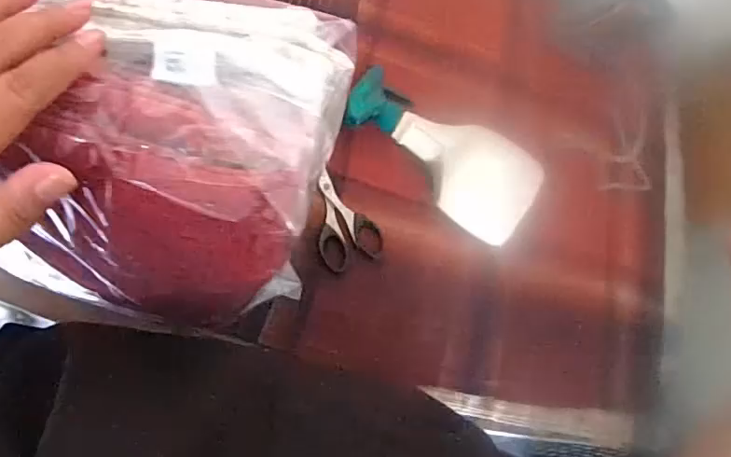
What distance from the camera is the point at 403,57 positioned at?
2.164 ft

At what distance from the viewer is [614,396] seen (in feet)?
2.044

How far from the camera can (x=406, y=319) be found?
1.880ft

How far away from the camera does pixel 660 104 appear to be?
2.461 feet

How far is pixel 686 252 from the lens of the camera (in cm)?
74.5

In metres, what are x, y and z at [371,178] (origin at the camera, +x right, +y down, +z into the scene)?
(0.006, -0.050, 0.585)

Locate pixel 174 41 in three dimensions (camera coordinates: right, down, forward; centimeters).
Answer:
(-7.9, -7.9, 22.3)

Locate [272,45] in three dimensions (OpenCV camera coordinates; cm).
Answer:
(-3.9, -7.9, 23.9)

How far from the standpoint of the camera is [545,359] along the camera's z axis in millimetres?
605

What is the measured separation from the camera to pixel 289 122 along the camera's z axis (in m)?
0.228

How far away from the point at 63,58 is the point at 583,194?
2.018 feet

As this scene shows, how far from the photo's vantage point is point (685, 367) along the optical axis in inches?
27.15

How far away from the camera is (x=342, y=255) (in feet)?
1.857

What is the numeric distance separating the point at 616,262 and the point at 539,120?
0.198m
